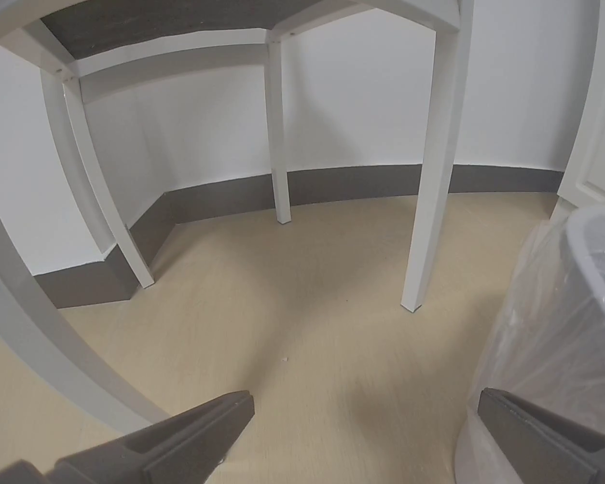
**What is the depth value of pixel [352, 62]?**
approximately 0.503 m

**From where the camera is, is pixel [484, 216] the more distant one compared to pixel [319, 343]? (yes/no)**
yes

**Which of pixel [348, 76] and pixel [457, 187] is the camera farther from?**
pixel [457, 187]

